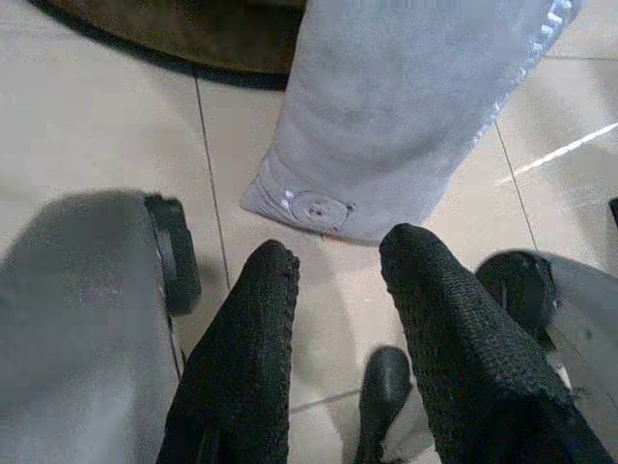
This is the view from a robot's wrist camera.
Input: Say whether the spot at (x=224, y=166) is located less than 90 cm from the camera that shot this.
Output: yes
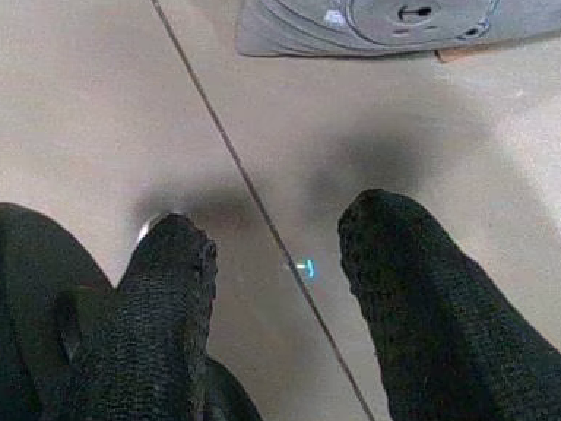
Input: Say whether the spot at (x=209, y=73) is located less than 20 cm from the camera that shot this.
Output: no
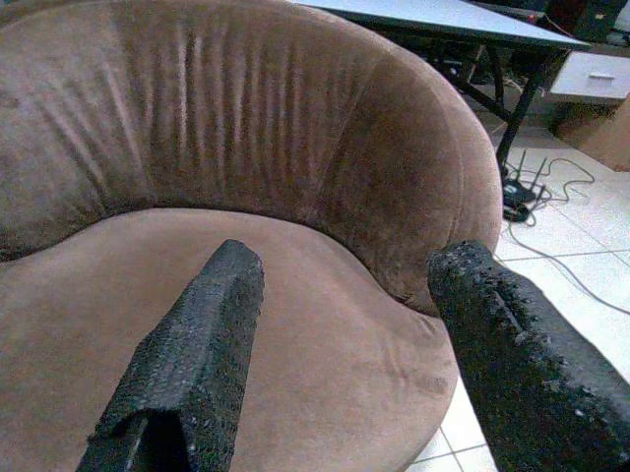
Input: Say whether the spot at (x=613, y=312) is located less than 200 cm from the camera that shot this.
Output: yes
